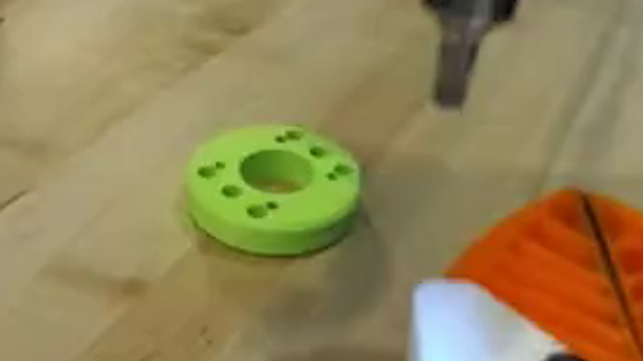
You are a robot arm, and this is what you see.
Question: Does the green disc at pixel (273,176) stretch wider than 200 mm?
Answer: no

Question: Can you tell how far the green disc at pixel (273,176) is from the camera?
Answer: ~449 mm

